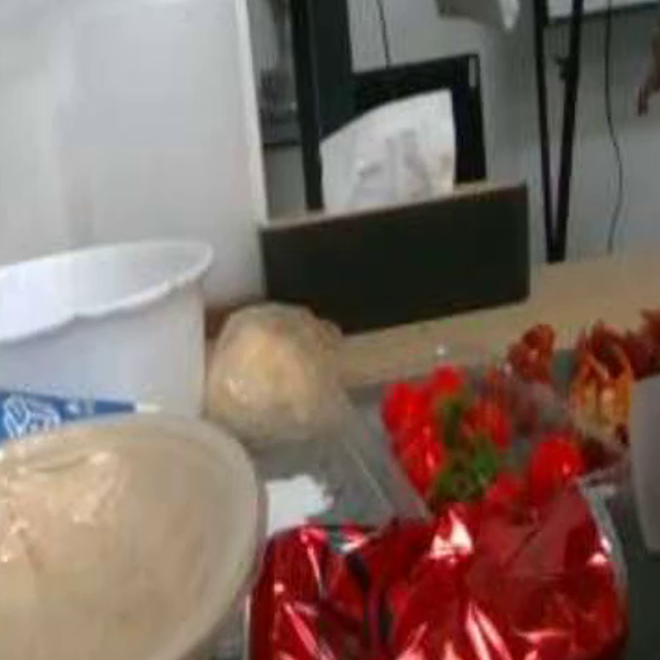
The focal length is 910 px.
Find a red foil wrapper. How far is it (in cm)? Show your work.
Position in the image: (438, 625)
Edges: (244, 649), (622, 595)
Span in pixels = √((622 − 244)² + (649 − 595)²) = 382 px
True span ≈ 12.8 cm
Distance from the camera = focal length × true span / span in pixels = 910 × 12.8 / 382 = 30.5 cm
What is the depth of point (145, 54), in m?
0.80
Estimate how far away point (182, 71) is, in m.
0.80
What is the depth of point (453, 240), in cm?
77.6
